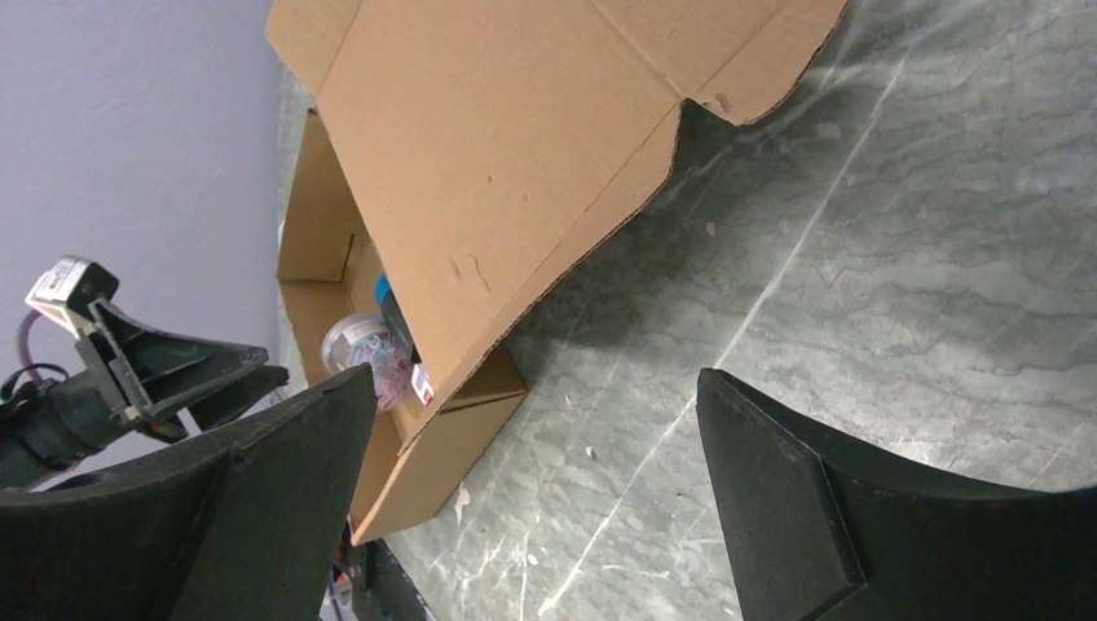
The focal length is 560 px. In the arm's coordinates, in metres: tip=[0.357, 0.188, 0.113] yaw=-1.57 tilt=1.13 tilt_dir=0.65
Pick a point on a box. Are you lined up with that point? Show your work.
Box: at (417, 466)
Going straight down, the gripper lands at: (753, 346)
Gap right in the image ≈ -0.184 m
Gap up in the image ≈ -0.086 m
Image right, in the arm's axes = (cos(yaw), sin(yaw)) = (cos(-1.57), sin(-1.57)) = (0.001, -1.000)
Image up, in the arm's axes = (-sin(yaw), cos(yaw)) = (1.000, 0.001)
Move = gap right · image right + gap up · image up = -0.184 · (0.001, -1.000) + (-0.086) · (1.000, 0.001) = (-0.086, 0.184) m
Target = tip + move = (0.357, 0.188) + (-0.086, 0.184) = (0.271, 0.372) m
Length of the move = √((-0.086)² + 0.184²) = 0.203 m
Lined up (within 0.02 m)? 0.203 ≥ 0.02, so no
